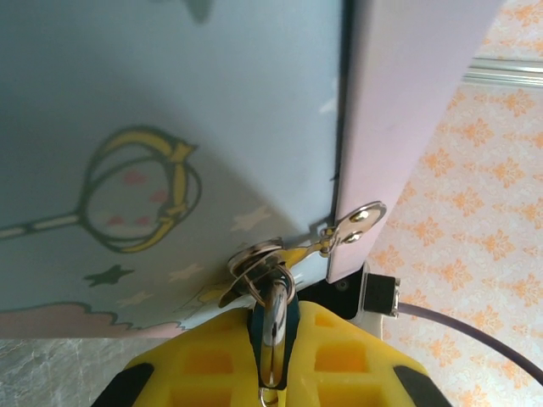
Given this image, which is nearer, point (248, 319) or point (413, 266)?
point (248, 319)

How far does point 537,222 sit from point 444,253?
17.4 centimetres

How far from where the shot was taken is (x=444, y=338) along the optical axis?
0.616m

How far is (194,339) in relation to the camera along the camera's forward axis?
7.4 centimetres

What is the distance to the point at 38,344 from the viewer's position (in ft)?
0.516

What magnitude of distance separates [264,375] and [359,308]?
14.2 centimetres

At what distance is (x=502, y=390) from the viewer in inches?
23.01

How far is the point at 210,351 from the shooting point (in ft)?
0.233

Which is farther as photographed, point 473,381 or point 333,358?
point 473,381

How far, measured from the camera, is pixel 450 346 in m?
0.612

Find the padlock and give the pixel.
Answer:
(271,327)

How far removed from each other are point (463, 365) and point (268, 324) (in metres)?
0.700

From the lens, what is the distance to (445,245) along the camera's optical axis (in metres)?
0.642

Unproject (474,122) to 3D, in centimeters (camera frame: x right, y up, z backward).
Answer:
(41.8, 16.5, -66.6)

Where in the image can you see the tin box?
[170, 127]

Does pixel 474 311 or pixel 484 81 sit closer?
pixel 474 311

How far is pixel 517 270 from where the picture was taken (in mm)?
609

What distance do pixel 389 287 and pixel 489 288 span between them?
1.788ft

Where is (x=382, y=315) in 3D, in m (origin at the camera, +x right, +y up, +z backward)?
(0.069, -0.067, -0.201)
